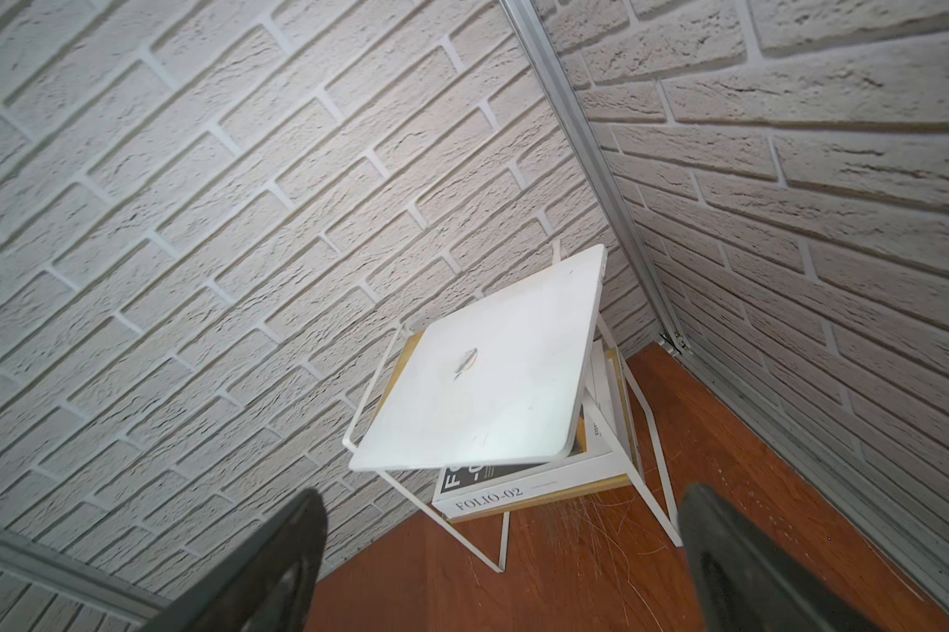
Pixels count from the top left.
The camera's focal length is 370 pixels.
Q: tcp to the laptop at pixel (x=487, y=374) along the approach axis, how far
(Unit: centimeters) Round it. Spell it out.
A: twenty-two centimetres
Q: If you want to line up with the laptop at pixel (x=487, y=374), is it a left or a right move?
A: left
